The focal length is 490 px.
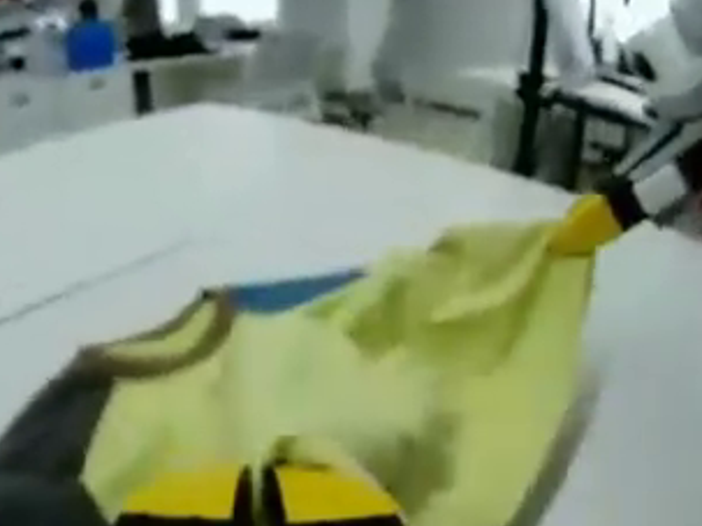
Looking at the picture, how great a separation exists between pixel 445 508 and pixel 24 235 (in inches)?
21.00

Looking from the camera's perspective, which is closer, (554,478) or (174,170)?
(554,478)

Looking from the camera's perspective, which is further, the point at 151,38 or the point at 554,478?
the point at 151,38

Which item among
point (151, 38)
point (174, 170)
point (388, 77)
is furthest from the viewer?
point (388, 77)

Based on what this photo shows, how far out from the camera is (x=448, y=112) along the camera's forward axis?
472.2 cm

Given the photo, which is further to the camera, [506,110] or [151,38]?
[151,38]

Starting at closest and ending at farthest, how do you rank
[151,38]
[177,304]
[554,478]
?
1. [554,478]
2. [177,304]
3. [151,38]

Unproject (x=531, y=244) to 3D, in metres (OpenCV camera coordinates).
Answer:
(0.120, -0.012, 0.310)

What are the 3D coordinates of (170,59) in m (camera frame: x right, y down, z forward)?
(-0.946, -1.121, 2.386)

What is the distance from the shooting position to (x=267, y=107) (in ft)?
8.23

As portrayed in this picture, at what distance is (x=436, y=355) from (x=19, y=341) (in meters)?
0.32

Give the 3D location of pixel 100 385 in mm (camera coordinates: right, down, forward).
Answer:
(-163, 83, 289)

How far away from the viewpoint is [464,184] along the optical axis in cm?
71.5

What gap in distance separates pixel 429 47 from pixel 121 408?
16.314ft

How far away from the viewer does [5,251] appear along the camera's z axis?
0.45 metres

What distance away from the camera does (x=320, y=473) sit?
10.4cm

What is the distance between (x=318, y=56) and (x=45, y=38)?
157.5 cm

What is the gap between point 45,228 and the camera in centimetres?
50.7

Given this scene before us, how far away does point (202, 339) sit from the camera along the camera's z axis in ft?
1.14

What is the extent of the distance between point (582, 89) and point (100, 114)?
2.14 m

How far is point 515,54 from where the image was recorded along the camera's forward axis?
13.778 feet

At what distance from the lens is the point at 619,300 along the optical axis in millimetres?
448

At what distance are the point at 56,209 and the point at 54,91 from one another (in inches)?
70.35
